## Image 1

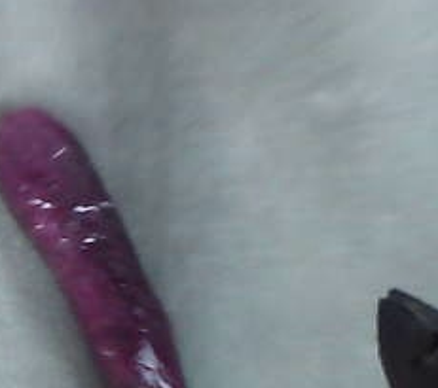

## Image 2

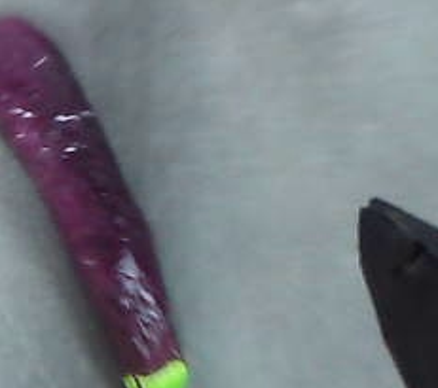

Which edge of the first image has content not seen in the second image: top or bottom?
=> top
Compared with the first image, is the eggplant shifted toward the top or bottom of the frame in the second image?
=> top
